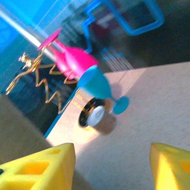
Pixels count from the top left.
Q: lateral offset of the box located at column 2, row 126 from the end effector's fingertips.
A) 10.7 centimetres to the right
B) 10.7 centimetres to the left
B) 10.7 centimetres to the left
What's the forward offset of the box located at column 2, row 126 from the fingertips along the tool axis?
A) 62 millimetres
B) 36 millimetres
A) 62 millimetres
